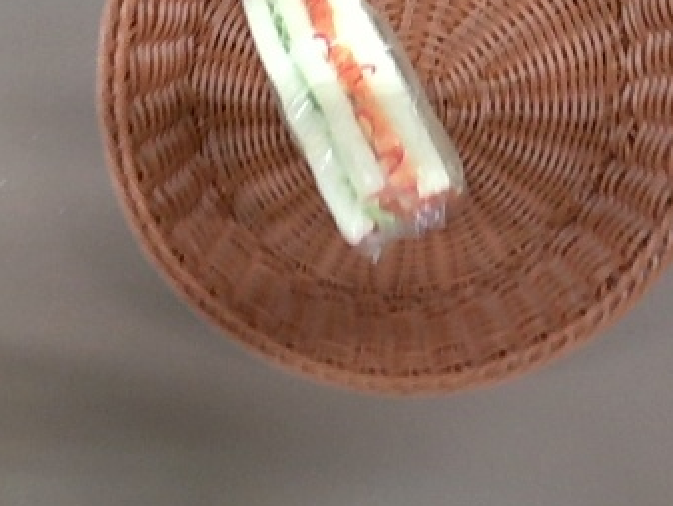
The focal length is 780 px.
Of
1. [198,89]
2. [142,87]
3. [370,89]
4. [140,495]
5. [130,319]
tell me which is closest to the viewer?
[370,89]

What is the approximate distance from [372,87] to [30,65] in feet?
0.688

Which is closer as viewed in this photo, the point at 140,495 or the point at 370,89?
the point at 370,89

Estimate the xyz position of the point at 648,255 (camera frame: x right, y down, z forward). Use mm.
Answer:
(150, 1, 377)

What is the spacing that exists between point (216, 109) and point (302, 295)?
0.110 metres

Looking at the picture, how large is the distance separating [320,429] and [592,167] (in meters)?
0.227

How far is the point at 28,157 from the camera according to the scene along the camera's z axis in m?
0.434

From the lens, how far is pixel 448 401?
18.82 inches

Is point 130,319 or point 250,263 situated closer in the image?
point 250,263

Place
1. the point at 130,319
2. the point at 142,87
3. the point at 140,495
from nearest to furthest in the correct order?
the point at 142,87, the point at 130,319, the point at 140,495

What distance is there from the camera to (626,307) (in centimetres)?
38.8

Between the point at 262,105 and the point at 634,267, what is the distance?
0.660 ft

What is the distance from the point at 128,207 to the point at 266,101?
88 mm

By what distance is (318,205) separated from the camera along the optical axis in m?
0.419

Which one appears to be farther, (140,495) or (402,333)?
(140,495)

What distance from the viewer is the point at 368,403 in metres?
0.481

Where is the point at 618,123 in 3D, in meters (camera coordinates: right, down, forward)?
(0.142, -0.065, 0.399)

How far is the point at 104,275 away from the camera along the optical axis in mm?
458

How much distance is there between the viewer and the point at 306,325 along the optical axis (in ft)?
1.392

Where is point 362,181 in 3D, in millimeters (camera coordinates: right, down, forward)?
(10, -27, 300)

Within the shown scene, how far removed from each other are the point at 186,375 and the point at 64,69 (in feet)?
0.632

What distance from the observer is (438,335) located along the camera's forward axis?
426 millimetres

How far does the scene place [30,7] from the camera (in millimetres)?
405
